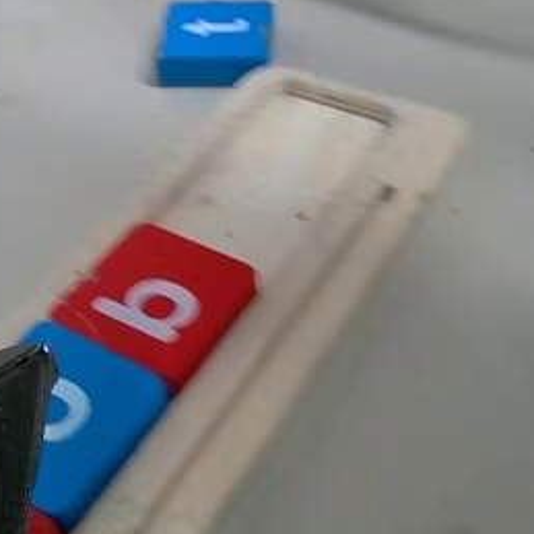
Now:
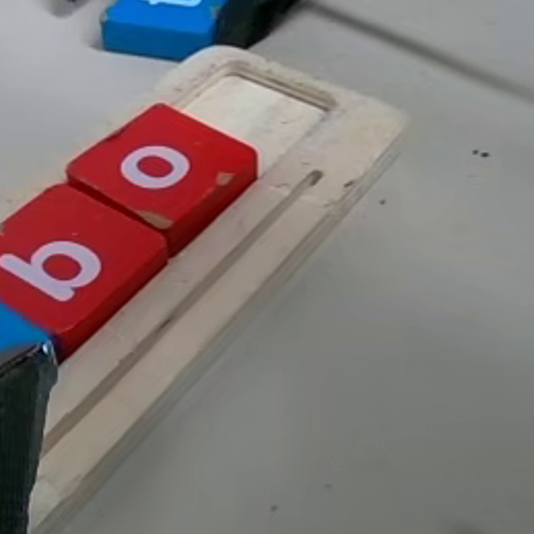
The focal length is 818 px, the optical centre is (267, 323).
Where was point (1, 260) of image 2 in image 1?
[97, 305]
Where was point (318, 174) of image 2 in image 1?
[388, 188]
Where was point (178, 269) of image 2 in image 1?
[269, 297]
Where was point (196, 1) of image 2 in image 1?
[242, 24]
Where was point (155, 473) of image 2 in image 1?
[281, 503]
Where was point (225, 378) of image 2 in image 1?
[332, 402]
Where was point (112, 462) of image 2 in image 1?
[238, 497]
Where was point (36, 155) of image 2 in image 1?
[105, 194]
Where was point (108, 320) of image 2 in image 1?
[210, 355]
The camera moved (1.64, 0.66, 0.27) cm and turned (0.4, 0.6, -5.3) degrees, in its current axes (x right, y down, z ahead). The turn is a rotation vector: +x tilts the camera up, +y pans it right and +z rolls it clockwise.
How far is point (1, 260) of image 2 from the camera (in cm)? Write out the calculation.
In image 1: (97, 305)
Lens distortion: small
With the camera's turn undone = (97, 305) rotated by (-0.4, -0.6, 5.3) degrees = (90, 295)
Parallax in x = 90 - 1 = 89 px
Pixels from centre = 90 - 267 = -177 px
Depth = (focal length · move right - pixels from centre · move ahead) / parallax = (818 · 1.64 - (-177) · 0.27) / 89 = (1341.52 - (-47.79)) / 89 = 1389.31 / 89 = 15.6 cm
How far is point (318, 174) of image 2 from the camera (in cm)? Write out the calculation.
In image 1: (388, 188)
Lens distortion: small
With the camera's turn undone = (388, 188) rotated by (-0.4, -0.6, 5.3) degrees = (391, 205)
Parallax in x = 391 - 318 = 73 px
Pixels from centre = 391 - 267 = 124 px
Depth = (focal length · move right - pixels from centre · move ahead) / parallax = (818 · 1.64 - 124 · 0.27) / 73 = (1341.52 - 33.48) / 73 = 1308.04 / 73 = 17.9 cm
